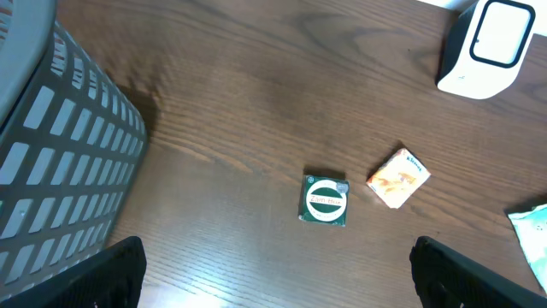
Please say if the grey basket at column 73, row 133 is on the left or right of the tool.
left

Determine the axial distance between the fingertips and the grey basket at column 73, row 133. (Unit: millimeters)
121 millimeters

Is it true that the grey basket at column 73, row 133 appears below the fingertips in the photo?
no

